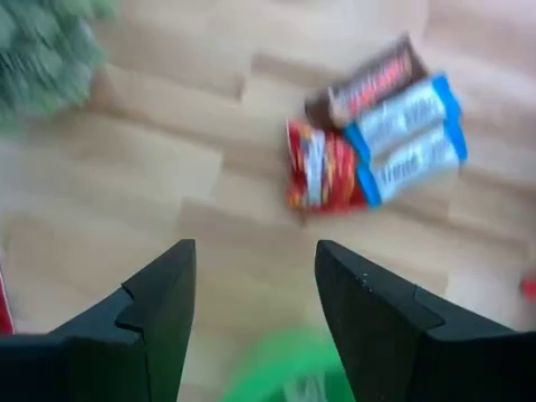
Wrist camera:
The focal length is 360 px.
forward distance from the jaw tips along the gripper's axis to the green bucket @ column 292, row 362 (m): 0.11
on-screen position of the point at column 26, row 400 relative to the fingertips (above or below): below
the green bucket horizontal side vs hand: right
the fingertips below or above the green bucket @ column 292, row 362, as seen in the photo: above
